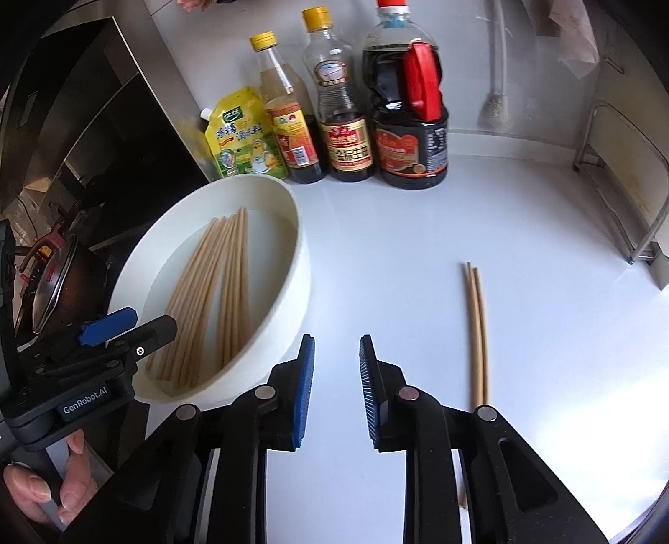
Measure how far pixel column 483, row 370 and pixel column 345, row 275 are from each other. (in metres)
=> 0.169 metres
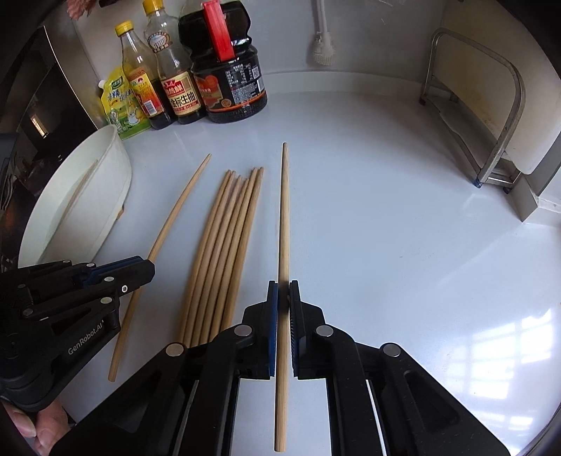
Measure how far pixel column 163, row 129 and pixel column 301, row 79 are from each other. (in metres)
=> 0.271 metres
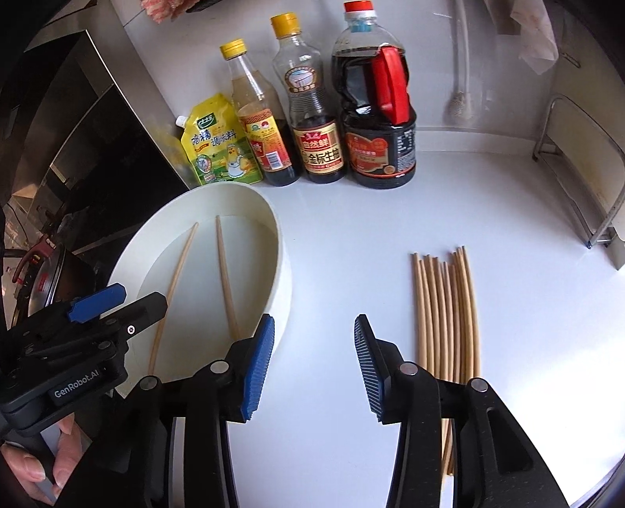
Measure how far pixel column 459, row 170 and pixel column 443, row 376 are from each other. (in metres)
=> 0.305 metres
